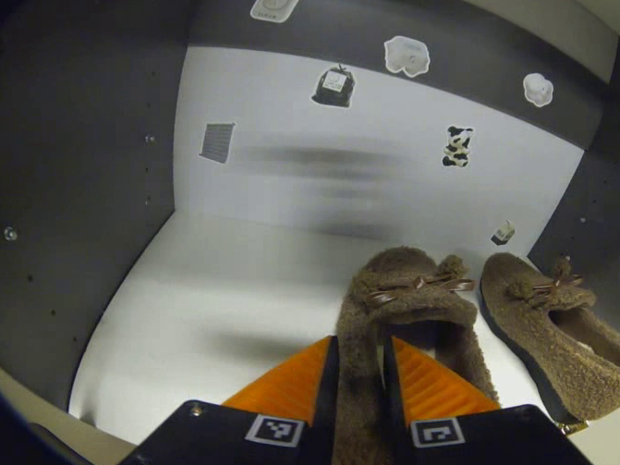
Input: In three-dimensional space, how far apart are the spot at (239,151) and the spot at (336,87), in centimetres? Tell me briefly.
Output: Best guess: 11.9 centimetres.
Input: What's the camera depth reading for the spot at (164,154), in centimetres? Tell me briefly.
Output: Close to 26.6 centimetres.
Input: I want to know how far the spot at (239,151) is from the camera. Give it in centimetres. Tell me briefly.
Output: About 28.5 centimetres.
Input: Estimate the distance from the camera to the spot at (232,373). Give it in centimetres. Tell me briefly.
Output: I'd say 18.0 centimetres.
